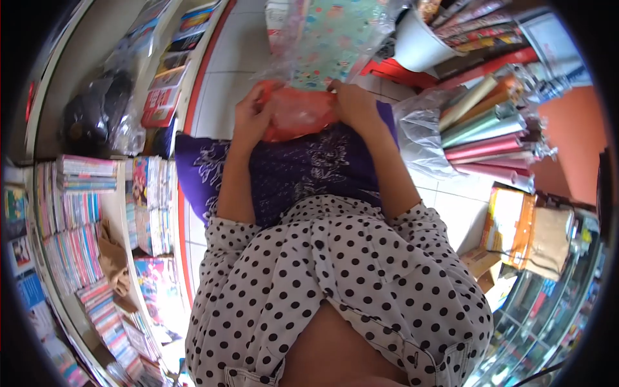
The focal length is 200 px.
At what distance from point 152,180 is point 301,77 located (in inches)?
26.50

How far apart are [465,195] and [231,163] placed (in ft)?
3.841

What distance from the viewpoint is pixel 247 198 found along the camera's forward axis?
366mm

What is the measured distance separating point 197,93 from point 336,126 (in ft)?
2.138

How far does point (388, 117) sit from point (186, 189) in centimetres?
48.1

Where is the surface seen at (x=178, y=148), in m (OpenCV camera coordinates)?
(-0.260, -0.099, 0.327)

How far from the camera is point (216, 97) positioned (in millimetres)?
696

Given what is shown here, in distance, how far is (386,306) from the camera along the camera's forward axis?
16.8cm

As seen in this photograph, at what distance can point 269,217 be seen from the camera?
1.409 feet

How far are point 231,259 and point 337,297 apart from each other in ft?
0.577

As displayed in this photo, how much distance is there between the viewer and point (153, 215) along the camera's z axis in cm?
53.5

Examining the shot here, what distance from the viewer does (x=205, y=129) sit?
72.1cm

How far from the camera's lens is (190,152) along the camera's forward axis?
12.94 inches

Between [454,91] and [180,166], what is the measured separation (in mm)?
793

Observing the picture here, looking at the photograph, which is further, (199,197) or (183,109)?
(183,109)

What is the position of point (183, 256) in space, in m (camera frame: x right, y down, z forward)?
(-0.557, 0.260, 0.729)

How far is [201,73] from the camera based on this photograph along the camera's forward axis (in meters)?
0.631

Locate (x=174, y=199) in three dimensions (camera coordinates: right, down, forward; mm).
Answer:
(-509, 6, 628)

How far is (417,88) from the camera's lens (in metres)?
0.836
